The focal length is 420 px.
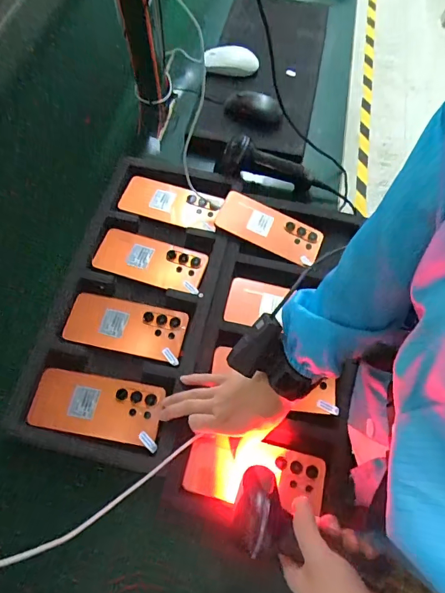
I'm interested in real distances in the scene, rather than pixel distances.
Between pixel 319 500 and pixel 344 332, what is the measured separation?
0.804 ft

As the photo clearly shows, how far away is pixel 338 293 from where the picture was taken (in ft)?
1.269

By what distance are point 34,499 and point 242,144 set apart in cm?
59.1

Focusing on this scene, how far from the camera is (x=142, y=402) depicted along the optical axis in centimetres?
55.4

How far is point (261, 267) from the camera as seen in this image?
2.109 ft

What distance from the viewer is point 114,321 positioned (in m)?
0.605

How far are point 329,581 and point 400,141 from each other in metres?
1.714

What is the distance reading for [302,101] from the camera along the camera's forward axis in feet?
2.795

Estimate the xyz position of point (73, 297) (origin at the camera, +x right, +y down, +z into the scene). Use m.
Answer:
(-0.218, 0.002, 0.612)

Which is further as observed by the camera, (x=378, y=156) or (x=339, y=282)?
(x=378, y=156)

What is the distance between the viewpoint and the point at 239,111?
2.515 feet

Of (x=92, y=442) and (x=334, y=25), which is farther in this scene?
(x=334, y=25)

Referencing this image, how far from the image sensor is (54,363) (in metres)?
0.573

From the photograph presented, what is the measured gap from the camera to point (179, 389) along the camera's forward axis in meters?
0.555

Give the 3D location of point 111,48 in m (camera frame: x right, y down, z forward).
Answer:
(-0.182, -0.405, 0.681)

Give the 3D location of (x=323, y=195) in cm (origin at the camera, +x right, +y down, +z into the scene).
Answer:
(18.2, -18.3, 75.2)

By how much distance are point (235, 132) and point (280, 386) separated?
499 mm

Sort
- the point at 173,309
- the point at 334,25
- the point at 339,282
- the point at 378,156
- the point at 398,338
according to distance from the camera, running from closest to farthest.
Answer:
1. the point at 339,282
2. the point at 398,338
3. the point at 173,309
4. the point at 334,25
5. the point at 378,156

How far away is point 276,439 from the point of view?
54.7 centimetres

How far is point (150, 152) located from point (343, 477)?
640mm

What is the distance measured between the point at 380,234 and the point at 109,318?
399 millimetres

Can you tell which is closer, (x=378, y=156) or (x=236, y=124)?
(x=236, y=124)

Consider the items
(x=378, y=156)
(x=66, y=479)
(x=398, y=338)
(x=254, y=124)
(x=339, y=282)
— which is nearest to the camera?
(x=339, y=282)
